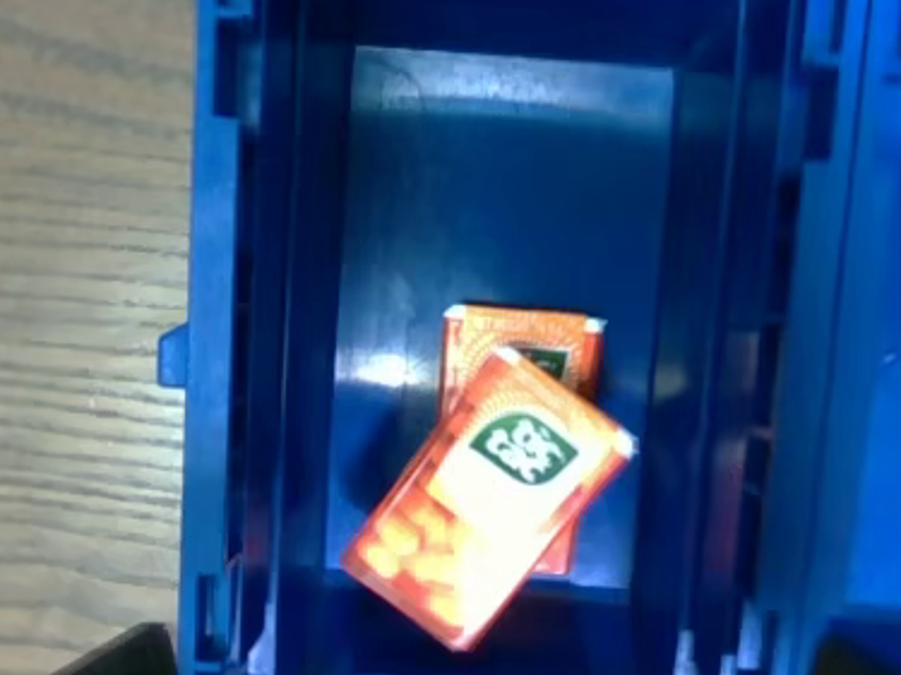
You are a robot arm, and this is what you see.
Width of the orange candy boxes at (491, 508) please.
My estimate is 3 centimetres.
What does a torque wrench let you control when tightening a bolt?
How tightly it's turned (the torque)
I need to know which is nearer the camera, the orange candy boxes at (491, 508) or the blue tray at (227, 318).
The blue tray is nearer.
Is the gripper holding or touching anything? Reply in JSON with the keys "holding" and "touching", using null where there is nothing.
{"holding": null, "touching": null}
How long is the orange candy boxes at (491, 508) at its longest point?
I'd guess 6 centimetres.
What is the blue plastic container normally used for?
Storing or carrying small items
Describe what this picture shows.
Two orange Tic Tac packs lie one partly on top of the other inside a blue plastic bin on a wood-grain surface.
